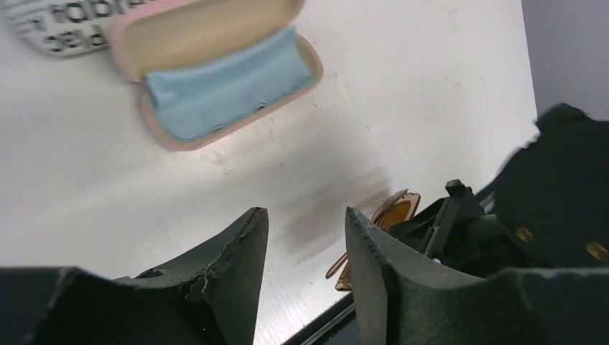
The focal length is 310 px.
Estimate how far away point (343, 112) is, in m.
0.34
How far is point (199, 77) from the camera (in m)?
0.24
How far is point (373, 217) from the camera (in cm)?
37.1
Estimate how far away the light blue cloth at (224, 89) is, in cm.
27.4
